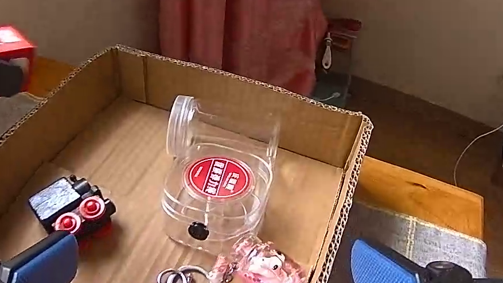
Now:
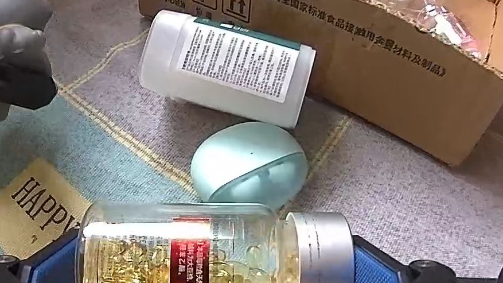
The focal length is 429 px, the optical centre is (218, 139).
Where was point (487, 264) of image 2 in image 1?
out of view
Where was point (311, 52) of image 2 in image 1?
out of view
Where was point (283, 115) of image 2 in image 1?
out of view
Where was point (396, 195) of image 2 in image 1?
out of view
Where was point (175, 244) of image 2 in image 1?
out of view
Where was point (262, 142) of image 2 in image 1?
out of view
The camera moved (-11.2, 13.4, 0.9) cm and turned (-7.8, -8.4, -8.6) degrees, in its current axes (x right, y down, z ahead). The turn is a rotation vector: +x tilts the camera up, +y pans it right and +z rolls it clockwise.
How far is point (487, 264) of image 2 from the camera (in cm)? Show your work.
Same point in image 1: out of view, so can't triangulate
Estimated depth ≈ 19.4 cm
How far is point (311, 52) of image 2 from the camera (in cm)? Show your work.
Same point in image 1: out of view, so can't triangulate
Estimated depth ≈ 20.1 cm
